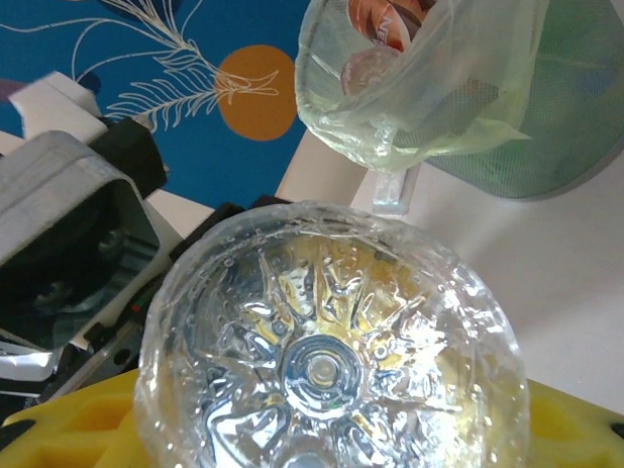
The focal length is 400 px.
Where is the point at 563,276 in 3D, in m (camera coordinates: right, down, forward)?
(0.265, 0.045, 0.413)

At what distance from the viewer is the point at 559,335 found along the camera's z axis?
399 mm

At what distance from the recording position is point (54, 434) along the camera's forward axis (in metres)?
0.06

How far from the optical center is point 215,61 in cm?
64.9

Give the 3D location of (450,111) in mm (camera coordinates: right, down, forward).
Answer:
(106, -94, 302)

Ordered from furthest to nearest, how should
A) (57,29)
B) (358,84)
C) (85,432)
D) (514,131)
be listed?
(57,29), (358,84), (514,131), (85,432)

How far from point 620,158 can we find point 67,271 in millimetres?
496

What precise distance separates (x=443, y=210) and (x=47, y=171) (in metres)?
0.56

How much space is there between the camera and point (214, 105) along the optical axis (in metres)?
0.67

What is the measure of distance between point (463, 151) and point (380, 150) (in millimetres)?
75

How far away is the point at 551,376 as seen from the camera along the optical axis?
392mm

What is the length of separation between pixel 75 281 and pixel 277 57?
2.174ft

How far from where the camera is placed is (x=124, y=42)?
0.59 m

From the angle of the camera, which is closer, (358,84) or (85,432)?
(85,432)

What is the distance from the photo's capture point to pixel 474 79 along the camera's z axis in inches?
10.73

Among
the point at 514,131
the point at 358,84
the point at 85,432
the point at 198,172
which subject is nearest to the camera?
the point at 85,432

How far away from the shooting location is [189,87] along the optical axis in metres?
0.65

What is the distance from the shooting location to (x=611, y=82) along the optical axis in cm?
36.3

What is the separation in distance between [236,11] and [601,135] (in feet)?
1.78

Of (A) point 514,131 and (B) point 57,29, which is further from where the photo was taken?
(B) point 57,29

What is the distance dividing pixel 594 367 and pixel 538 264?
0.385ft

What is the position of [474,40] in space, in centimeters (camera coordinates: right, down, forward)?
(10.4, -12.4, 25.3)

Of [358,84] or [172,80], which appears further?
[172,80]
